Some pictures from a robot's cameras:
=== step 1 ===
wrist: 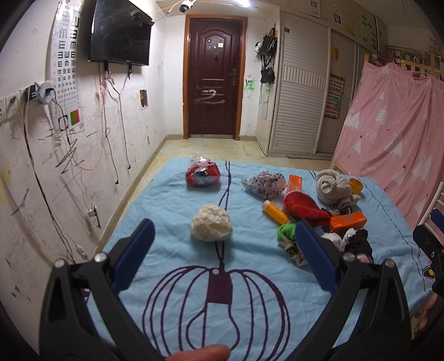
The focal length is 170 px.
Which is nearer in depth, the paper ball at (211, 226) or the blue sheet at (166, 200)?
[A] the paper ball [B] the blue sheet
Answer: [A]
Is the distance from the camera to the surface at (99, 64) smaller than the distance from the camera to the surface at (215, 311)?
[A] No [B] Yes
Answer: [A]
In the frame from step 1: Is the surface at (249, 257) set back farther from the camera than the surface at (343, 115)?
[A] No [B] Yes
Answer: [A]
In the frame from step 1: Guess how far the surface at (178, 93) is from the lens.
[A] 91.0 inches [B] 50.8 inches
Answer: [A]
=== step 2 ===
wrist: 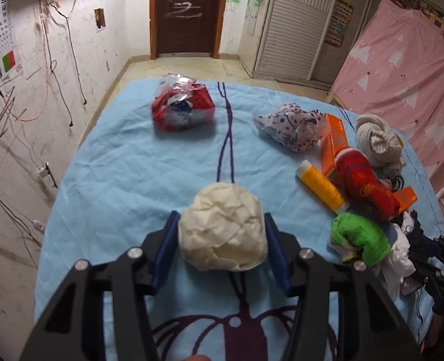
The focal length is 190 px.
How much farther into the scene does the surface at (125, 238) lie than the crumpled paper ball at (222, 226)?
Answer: 0.8 inches
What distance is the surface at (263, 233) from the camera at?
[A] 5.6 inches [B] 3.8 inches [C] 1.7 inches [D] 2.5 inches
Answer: [B]
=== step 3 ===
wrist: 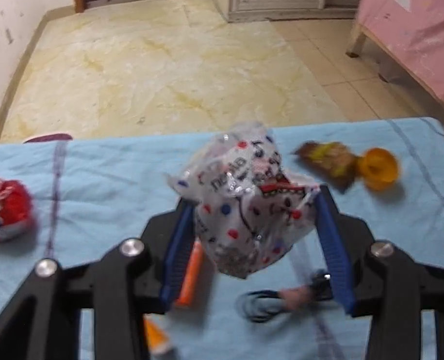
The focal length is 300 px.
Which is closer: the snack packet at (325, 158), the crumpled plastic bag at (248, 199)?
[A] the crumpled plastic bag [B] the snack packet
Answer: [A]
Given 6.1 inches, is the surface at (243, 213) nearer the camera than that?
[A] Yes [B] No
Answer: [A]
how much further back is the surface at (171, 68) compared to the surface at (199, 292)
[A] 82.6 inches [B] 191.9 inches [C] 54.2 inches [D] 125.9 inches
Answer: [C]
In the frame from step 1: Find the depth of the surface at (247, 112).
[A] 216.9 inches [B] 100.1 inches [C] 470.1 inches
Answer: [B]
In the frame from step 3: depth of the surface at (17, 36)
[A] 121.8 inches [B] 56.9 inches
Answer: [B]
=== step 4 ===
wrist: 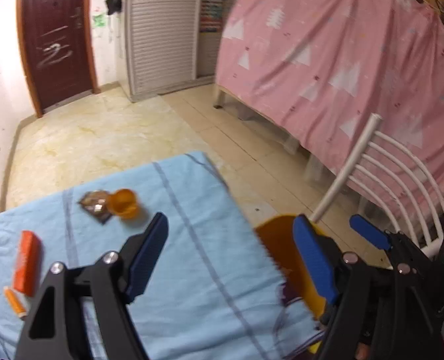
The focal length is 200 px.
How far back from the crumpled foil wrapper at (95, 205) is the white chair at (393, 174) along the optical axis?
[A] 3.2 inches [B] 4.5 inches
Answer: [B]
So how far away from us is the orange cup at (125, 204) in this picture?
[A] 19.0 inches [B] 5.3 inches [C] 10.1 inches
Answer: [C]
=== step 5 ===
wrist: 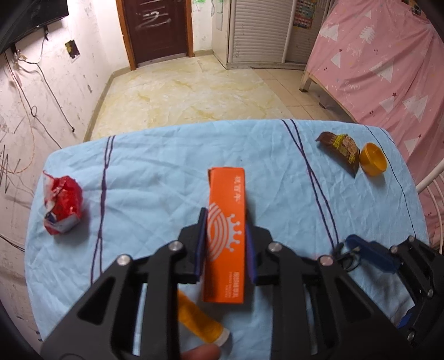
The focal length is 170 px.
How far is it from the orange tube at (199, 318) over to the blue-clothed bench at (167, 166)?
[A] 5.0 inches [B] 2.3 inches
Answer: [A]
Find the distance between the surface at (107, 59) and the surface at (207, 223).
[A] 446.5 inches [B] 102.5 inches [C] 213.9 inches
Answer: [B]
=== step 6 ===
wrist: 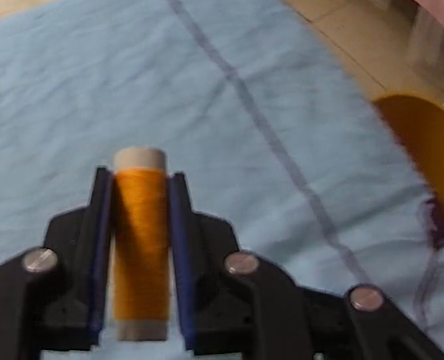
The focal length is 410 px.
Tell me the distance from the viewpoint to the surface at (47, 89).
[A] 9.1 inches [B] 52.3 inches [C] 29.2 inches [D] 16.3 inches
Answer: [A]
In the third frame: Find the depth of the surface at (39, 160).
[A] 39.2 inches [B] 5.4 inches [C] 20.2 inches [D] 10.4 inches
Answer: [D]
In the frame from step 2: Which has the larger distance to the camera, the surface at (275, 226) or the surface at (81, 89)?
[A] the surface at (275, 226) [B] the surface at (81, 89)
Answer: [B]
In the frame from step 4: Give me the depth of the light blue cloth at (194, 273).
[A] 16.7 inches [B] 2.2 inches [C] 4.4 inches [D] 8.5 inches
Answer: [D]
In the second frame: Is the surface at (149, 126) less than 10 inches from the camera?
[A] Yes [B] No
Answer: [A]
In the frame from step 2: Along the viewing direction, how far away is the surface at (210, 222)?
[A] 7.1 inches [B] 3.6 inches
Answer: [B]
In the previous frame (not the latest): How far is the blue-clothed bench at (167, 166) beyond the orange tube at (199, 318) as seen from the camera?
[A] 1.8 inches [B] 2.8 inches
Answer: [B]
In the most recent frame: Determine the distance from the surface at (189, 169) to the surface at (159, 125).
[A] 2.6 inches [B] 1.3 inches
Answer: [B]
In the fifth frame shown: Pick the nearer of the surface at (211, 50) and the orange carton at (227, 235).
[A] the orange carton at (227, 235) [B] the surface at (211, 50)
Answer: [A]
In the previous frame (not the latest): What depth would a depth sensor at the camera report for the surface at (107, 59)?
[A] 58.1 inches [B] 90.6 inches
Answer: [A]
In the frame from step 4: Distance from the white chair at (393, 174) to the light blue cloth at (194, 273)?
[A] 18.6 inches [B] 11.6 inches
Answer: [A]
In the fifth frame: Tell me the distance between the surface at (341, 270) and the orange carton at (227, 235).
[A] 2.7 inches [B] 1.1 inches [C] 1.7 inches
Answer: [A]
